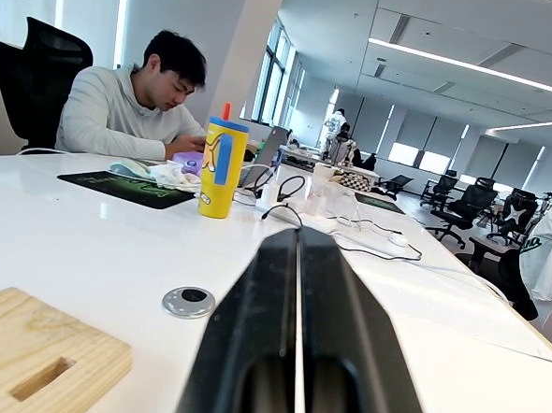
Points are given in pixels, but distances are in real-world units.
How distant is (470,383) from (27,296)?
17.86 inches

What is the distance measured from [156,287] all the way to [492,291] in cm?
70.7

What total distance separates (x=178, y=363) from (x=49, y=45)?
1555 mm

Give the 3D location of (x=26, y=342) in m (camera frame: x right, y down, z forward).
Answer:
(-0.178, 0.097, 0.204)

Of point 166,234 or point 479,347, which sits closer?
point 479,347

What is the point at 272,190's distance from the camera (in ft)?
2.58

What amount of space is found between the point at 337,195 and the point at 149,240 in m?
1.02

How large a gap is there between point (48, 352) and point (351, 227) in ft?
2.48

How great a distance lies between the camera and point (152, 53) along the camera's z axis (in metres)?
1.07

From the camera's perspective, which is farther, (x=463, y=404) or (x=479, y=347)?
(x=479, y=347)

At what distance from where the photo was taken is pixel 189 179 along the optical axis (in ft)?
2.65

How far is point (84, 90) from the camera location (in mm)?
993

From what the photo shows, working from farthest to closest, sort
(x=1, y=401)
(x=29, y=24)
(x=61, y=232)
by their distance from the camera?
(x=29, y=24) → (x=61, y=232) → (x=1, y=401)

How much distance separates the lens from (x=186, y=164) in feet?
2.76

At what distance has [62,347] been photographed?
208 millimetres

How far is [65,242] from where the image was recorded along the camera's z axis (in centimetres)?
39.4

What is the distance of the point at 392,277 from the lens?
0.56 metres

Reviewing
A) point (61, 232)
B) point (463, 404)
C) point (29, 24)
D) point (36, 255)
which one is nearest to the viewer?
point (463, 404)

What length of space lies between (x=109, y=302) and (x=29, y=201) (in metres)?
0.32

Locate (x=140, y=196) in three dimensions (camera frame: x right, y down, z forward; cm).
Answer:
(-29.8, -2.0, 64.7)

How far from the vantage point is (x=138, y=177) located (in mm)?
768

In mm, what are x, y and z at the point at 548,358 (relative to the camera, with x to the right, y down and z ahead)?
(413, 230, 391)
